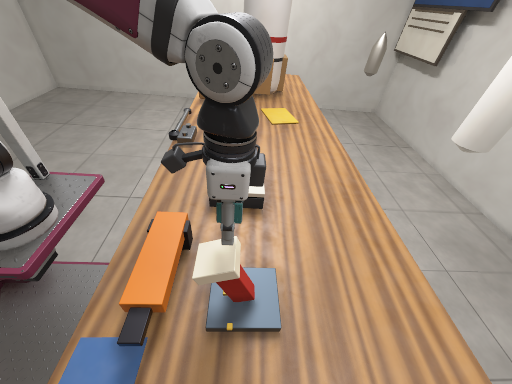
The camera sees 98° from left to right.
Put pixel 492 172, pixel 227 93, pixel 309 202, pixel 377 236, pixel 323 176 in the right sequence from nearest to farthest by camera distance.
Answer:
1. pixel 227 93
2. pixel 377 236
3. pixel 309 202
4. pixel 323 176
5. pixel 492 172

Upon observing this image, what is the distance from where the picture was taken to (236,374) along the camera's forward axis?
1.393 feet

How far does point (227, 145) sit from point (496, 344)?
1.94 m

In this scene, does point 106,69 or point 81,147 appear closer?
point 81,147

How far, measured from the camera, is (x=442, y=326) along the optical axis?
525 mm

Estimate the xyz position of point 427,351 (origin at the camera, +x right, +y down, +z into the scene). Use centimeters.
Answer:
(37.2, 34.6, 48.3)

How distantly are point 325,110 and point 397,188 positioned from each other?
202.2 centimetres

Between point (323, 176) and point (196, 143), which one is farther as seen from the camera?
point (323, 176)

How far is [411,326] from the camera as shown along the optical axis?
0.52 m

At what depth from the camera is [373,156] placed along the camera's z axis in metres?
2.73

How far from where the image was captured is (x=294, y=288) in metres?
0.56

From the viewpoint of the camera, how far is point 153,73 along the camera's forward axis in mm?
3394

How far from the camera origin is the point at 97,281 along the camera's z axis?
1.08 metres

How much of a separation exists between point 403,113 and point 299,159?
3061 millimetres

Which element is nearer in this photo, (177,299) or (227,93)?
(227,93)

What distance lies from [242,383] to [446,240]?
6.875ft

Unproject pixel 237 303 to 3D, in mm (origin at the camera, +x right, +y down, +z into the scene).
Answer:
(-42, 251, 501)

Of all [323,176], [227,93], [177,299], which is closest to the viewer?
[227,93]

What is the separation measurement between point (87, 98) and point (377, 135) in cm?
424.9

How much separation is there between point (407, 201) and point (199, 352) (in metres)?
2.31

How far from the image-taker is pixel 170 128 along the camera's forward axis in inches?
110.24

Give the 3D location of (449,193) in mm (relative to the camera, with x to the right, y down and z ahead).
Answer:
(1994, 15, 2294)

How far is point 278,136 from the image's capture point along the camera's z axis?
117.3 centimetres
